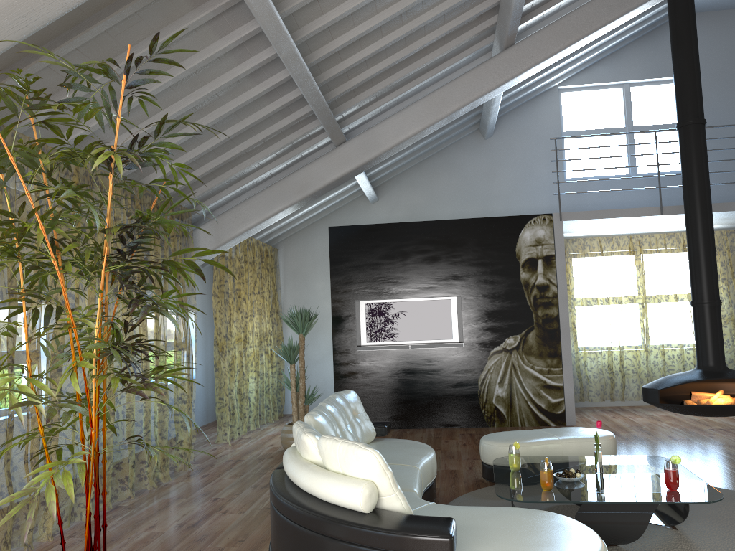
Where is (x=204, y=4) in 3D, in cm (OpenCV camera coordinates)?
(-101, -168, 394)

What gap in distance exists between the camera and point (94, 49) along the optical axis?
382 cm

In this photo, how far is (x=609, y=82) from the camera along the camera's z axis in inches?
378

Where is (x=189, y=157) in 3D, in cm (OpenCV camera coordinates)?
(-160, -106, 570)

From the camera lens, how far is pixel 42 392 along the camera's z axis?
7534mm

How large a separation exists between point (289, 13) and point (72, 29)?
4.77 feet

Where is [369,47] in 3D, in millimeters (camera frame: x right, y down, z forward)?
(16, -1993, 5568)

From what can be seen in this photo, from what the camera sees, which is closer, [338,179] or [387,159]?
[338,179]

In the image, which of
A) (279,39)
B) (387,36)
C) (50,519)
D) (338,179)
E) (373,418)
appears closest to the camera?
(279,39)

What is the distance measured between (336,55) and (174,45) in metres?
1.65

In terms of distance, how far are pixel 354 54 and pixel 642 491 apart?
409cm

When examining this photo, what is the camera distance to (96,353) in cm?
261

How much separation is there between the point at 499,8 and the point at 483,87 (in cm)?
77

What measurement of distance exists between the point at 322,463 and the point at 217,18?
290cm

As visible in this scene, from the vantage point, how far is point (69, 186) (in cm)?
256

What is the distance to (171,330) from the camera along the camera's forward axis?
1066 cm

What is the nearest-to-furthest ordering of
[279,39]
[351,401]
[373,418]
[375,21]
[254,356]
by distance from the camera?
[279,39], [351,401], [375,21], [373,418], [254,356]

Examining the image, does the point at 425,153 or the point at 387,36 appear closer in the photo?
the point at 387,36

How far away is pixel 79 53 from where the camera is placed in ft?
12.4

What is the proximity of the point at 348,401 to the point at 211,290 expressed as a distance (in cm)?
527

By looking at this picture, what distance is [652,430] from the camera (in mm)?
7172

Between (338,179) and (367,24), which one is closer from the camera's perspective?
(367,24)

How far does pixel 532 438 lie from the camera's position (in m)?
4.99
